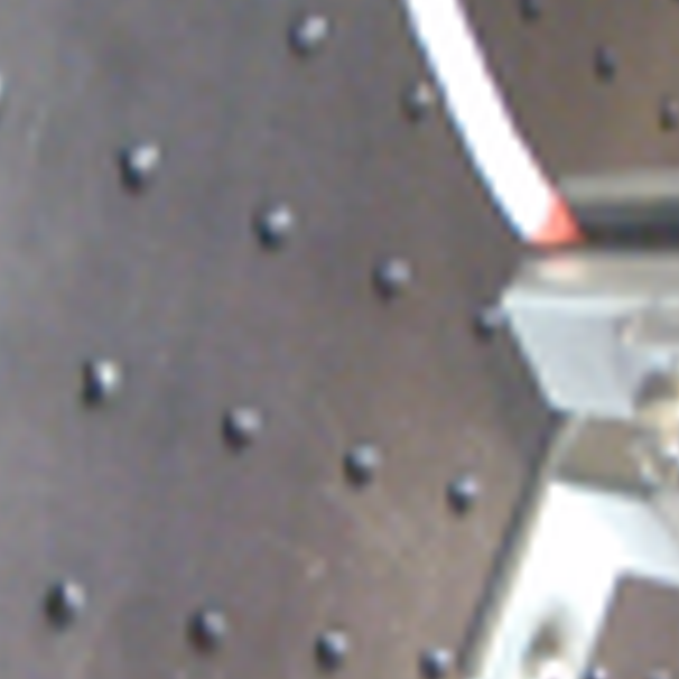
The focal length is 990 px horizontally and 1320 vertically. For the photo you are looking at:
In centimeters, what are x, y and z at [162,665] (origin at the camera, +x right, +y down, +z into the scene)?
(-2.7, 3.8, 14.9)

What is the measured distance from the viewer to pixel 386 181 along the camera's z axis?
0.562 feet

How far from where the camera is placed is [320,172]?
0.16 meters

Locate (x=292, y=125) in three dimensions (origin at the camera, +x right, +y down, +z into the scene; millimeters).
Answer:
(-8, -26, 160)

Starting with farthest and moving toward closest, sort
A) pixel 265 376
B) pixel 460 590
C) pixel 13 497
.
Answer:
pixel 460 590 → pixel 265 376 → pixel 13 497

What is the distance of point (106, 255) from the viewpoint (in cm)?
14.2

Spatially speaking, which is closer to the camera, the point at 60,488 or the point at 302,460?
the point at 60,488

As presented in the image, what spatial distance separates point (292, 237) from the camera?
160 millimetres

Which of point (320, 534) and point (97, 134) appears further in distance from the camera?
point (320, 534)

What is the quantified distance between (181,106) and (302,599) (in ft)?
0.21

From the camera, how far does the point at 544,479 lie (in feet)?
0.64

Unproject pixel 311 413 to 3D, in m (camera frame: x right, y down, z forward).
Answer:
(-0.005, 0.009, 0.164)

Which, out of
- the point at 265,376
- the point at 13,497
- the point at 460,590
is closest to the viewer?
the point at 13,497

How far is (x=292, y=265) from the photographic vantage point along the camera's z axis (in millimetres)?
161

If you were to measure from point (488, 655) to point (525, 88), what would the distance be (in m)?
0.08

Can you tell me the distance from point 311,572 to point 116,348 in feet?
0.15

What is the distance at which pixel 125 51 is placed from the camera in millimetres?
142

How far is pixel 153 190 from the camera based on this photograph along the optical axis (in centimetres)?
14.6

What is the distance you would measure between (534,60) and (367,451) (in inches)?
2.73

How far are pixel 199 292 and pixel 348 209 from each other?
0.099 ft

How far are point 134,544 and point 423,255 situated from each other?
2.57 inches

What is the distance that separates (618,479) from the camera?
0.18 m

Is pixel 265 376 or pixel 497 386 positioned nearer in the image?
pixel 265 376
